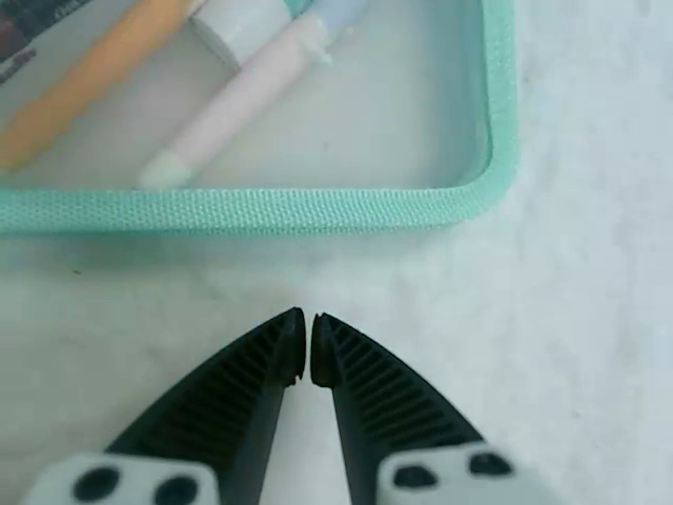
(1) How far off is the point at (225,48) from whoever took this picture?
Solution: 146 millimeters
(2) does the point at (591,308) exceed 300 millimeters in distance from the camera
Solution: no
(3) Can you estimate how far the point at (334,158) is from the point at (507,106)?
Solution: 56 millimeters
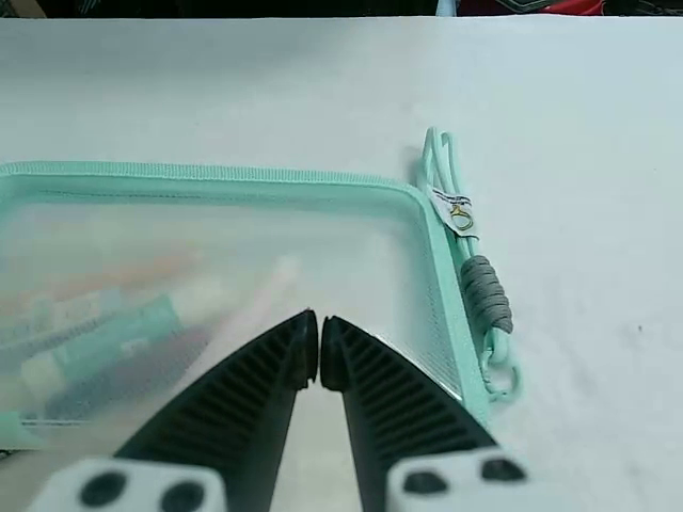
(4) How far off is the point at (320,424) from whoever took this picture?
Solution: 192 millimeters
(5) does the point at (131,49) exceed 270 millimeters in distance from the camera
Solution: yes
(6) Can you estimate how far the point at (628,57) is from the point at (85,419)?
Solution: 379 millimeters
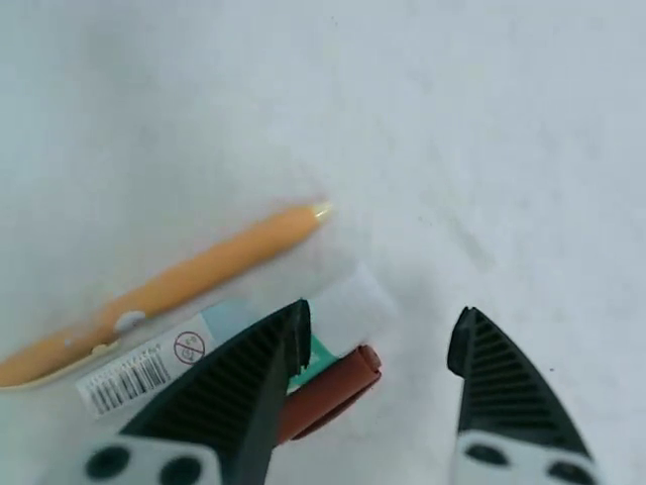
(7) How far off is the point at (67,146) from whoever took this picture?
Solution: 159 millimeters
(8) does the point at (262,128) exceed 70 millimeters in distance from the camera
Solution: yes
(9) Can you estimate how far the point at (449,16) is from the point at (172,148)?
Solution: 95 millimeters
